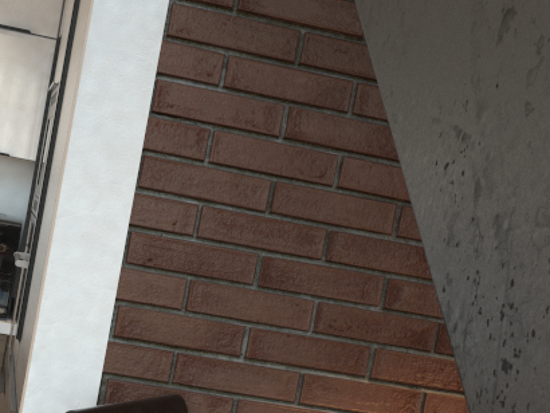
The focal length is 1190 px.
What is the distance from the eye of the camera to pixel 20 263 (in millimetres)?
3814

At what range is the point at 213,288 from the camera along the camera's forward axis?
8.67 ft

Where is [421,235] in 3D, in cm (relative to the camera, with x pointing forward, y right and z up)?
(84, 10, -2)

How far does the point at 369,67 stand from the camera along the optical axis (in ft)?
8.87

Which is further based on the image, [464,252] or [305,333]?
[305,333]

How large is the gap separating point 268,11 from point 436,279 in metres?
1.92

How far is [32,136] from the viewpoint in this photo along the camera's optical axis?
458 centimetres

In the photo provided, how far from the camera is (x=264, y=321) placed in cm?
267

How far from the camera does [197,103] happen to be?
2.62m

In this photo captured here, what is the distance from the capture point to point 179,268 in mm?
2627

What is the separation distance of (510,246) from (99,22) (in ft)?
6.51

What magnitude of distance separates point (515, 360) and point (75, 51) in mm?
2459

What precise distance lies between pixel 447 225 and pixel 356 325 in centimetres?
195

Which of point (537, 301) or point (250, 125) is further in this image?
point (250, 125)

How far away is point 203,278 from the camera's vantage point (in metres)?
2.65

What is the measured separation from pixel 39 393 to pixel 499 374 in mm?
2021

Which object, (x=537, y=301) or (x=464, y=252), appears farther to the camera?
(x=464, y=252)

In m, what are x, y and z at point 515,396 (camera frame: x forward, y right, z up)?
(0.65, 0.13, -0.10)

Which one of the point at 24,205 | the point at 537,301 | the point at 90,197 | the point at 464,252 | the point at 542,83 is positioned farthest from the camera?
the point at 24,205

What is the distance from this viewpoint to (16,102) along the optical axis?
456 centimetres

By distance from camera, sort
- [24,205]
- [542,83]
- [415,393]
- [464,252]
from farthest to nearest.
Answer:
1. [24,205]
2. [415,393]
3. [464,252]
4. [542,83]

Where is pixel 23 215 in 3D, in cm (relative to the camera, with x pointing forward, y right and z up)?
(489, -104, -4)

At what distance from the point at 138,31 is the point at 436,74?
1784 millimetres
